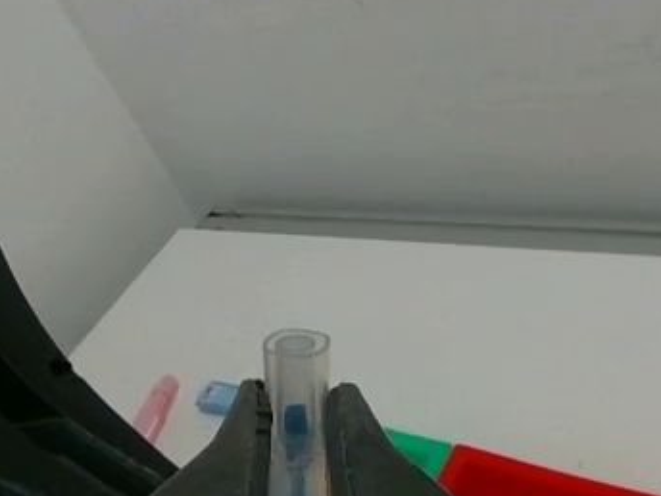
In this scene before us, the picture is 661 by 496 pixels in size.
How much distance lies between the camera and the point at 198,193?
96.0 cm

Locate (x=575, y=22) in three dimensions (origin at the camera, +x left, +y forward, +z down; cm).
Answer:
(-17.6, 55.5, -16.2)

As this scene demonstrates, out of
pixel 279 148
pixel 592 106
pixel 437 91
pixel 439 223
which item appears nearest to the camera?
pixel 592 106

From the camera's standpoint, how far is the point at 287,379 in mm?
140

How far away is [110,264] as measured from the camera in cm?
91.3

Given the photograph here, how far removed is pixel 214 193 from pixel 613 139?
0.502 m

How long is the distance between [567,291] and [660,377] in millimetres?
106

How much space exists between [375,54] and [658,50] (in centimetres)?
23.3

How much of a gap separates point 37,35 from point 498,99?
0.508 m

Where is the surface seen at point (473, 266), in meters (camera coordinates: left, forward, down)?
(-0.118, 0.628, 0.015)

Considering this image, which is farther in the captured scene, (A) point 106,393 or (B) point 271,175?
(B) point 271,175

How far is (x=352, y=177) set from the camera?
2.596ft

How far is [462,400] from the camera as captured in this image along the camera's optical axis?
0.525 metres

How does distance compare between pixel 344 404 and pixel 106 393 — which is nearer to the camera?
pixel 344 404

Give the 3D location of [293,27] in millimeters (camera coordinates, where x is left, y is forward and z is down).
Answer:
(35, 697, -200)

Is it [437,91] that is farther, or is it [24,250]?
[24,250]

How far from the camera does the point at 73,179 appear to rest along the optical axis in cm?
86.8

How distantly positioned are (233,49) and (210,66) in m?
0.046

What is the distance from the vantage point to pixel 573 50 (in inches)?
22.45

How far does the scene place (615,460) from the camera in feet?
1.465

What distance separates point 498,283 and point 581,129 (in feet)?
0.459

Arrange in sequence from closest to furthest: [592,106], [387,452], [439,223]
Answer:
1. [387,452]
2. [592,106]
3. [439,223]

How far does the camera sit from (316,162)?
0.804 metres
